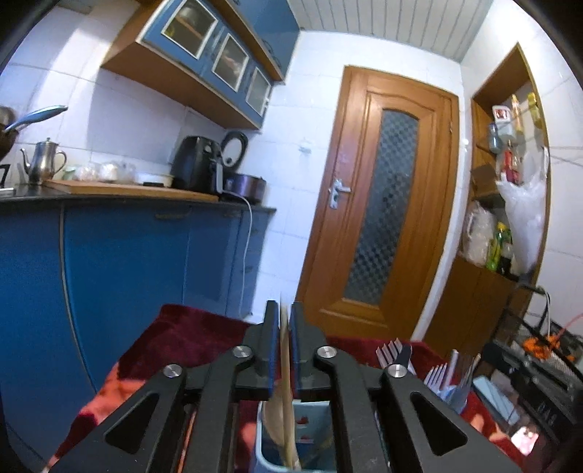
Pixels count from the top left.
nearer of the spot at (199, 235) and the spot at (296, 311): The spot at (296, 311).
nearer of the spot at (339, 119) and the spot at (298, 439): The spot at (298, 439).
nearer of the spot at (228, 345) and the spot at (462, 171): The spot at (228, 345).
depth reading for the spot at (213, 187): 1000 mm.
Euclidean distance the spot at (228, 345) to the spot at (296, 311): 265 mm.
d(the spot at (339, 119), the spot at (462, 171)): 884 mm.
